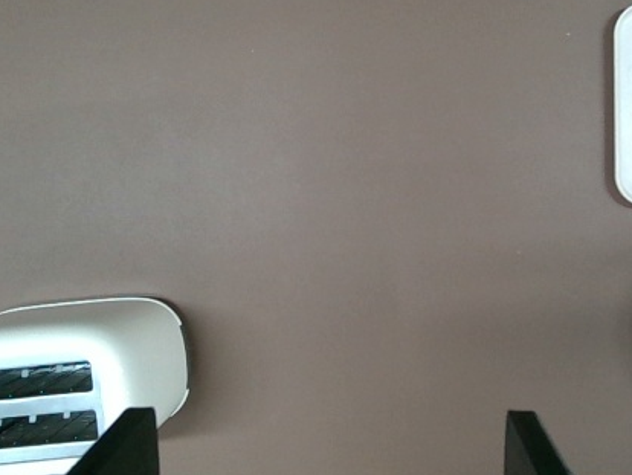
From the lens, the spot at [66, 164] is about 672 millimeters away.
The distance from the spot at [535, 454] to the spot at [206, 219] is 567 millimeters.
The range from the camera to the spot at [206, 219] is 661 millimeters.
Measured from the camera, the spot at [397, 206] is 642 millimeters away.
The camera depth at the spot at [535, 454] is 122 millimeters.
